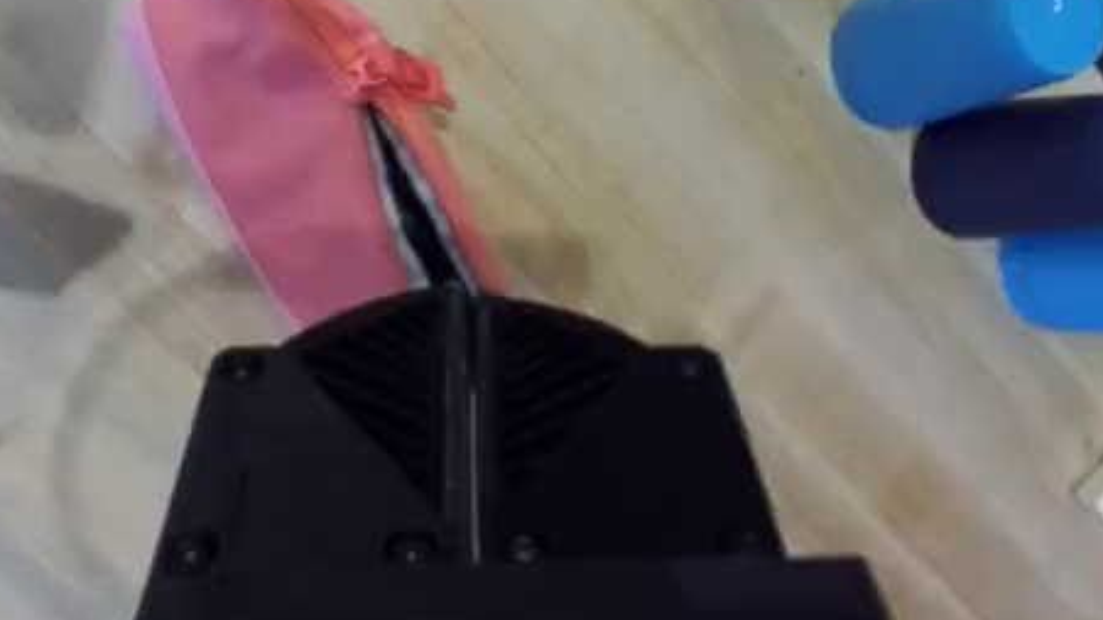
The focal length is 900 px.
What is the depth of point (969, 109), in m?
0.432
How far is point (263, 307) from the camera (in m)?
0.400
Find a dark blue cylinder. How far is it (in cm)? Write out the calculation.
Position in the image: (1079, 162)
Edges: (1051, 102), (1063, 231)
Apparent span = √((1063 - 1051)² + (231 - 102)²) = 130 px
True span ≈ 6.1 cm
Depth = focal length × true span / apparent span = 900 × 6.1 / 130 = 42.2 cm
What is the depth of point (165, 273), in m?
0.391
